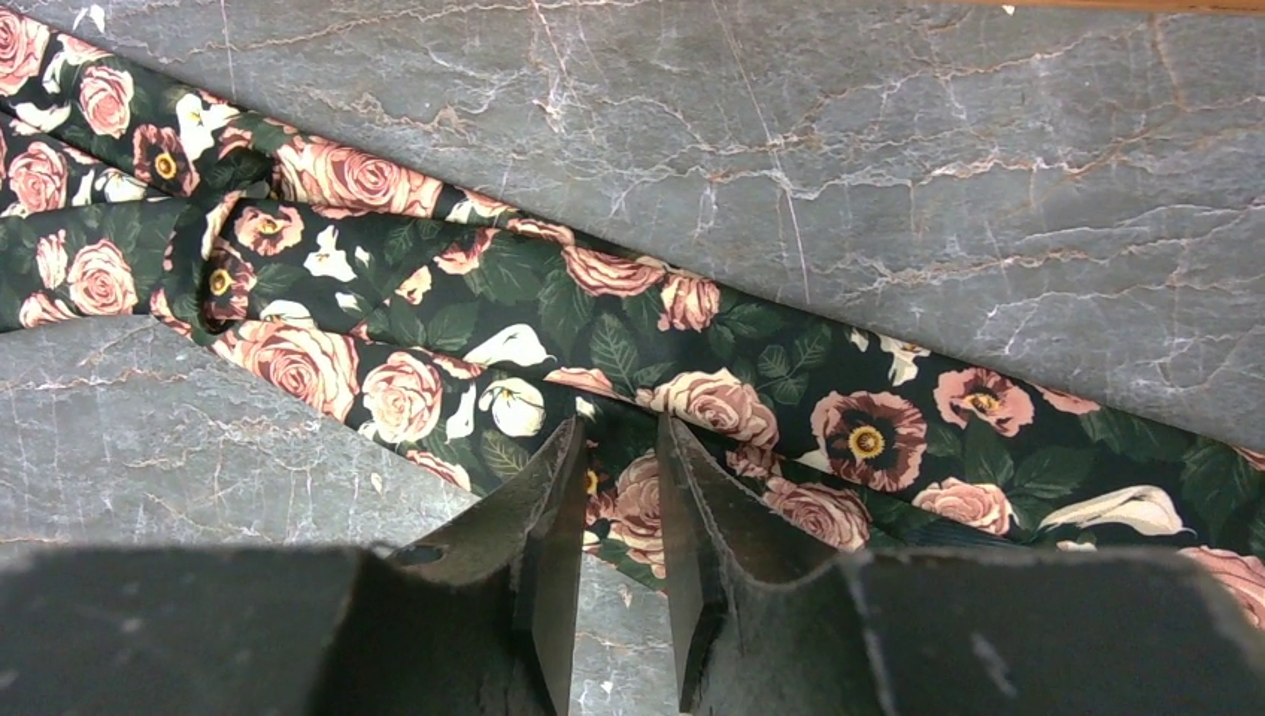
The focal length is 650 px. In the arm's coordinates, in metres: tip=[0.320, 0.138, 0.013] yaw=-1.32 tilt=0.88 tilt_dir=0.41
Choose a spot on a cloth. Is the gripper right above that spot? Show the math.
Cloth: pixel (454, 321)
Going straight down, the gripper lands at: (624, 431)
Error right in the picture ≈ -0.041 m
Error up in the picture ≈ 0.027 m
Picture right, in the arm's axes = (cos(yaw), sin(yaw)) = (cos(-1.32), sin(-1.32)) = (0.248, -0.969)
Picture up, in the arm's axes = (-sin(yaw), cos(yaw)) = (0.969, 0.248)
Move = error right × picture right + error up × picture up = -0.041 × (0.248, -0.969) + 0.027 × (0.969, 0.248) = (0.016, 0.046) m
Target = tip + move = (0.320, 0.138) + (0.016, 0.046) = (0.336, 0.184) m
Distance to move = √(0.016² + 0.046²) = 0.049 m
Lined up (within 0.02 m)? 0.049 ≥ 0.02, so no
